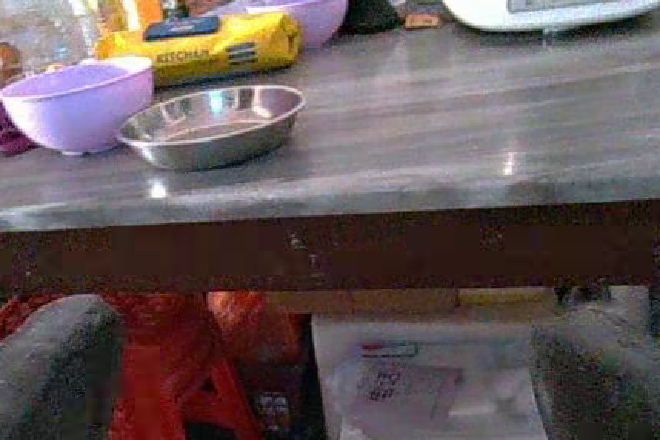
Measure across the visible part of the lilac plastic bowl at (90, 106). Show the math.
Actual span ~ 12.4 cm
Opposite edges: (17, 125), (153, 91)
Apparent span = sqrt((153 - 17)**2 + (125 - 91)**2) = 140 px
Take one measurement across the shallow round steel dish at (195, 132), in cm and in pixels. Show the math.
Actual span ~ 13.2 cm
Opposite edges: (131, 146), (300, 110)
Apparent span = sqrt((300 - 131)**2 + (146 - 110)**2) = 173 px
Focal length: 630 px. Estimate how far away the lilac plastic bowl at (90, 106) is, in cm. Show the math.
Distance from the camera = focal length * actual span / apparent span = 630 * 12.4 / 140 = 55.8 cm
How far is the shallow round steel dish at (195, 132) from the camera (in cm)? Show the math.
Distance from the camera = focal length * actual span / apparent span = 630 * 13.2 / 173 = 48.1 cm
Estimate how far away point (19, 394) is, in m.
0.069
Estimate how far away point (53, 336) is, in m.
0.081
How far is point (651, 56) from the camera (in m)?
0.557
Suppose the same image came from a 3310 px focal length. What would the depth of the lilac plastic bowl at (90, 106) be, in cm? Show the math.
Distance from the camera = focal length * actual span / apparent span = 3310 * 12.4 / 140 = 293.2 cm
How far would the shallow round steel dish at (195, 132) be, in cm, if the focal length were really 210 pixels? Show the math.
Distance from the camera = focal length * actual span / apparent span = 210 * 13.2 / 173 = 16.0 cm
